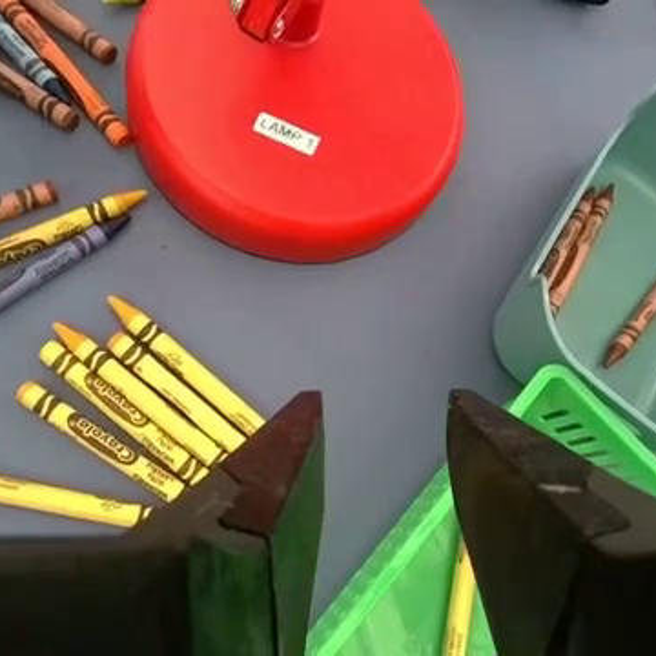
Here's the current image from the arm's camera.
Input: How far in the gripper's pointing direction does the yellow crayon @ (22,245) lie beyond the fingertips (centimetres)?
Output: About 12.5 centimetres.
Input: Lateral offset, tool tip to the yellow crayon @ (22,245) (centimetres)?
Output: 12.9 centimetres to the left.
